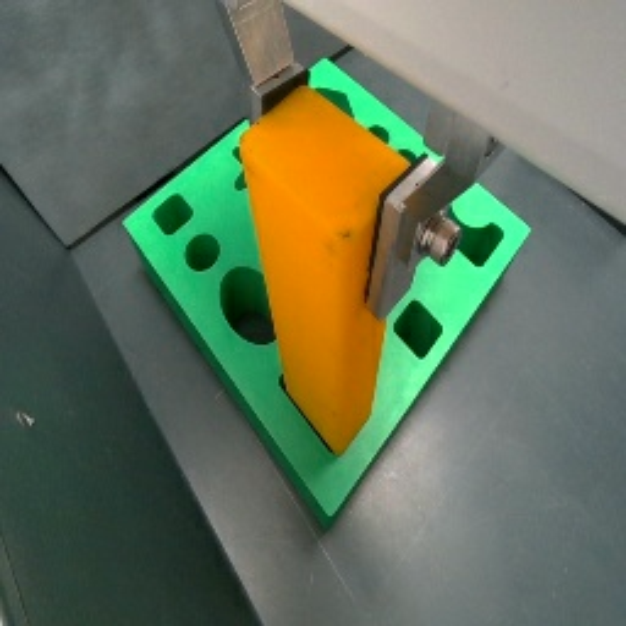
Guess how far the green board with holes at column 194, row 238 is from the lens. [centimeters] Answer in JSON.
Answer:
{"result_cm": 29.6}
